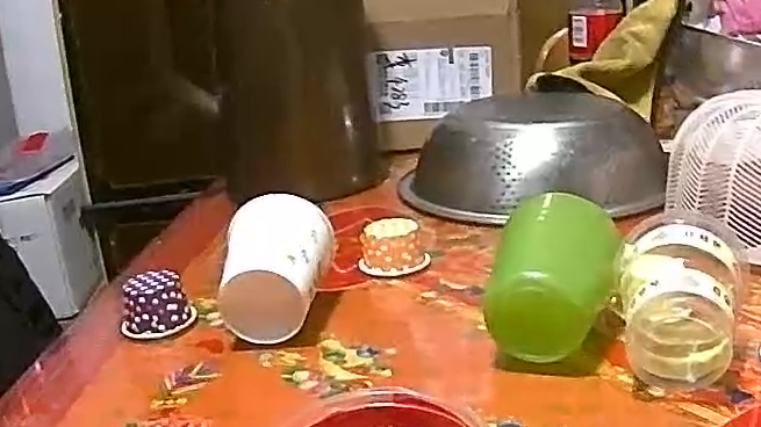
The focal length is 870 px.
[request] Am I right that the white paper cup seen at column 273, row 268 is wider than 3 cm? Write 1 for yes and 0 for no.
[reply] 1
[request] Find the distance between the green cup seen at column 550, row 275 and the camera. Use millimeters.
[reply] It's about 435 mm away.
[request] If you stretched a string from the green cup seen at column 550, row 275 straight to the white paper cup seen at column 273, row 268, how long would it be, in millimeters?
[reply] Roughly 155 mm.
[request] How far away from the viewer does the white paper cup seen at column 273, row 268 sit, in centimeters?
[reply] Maybe 47.9 cm.
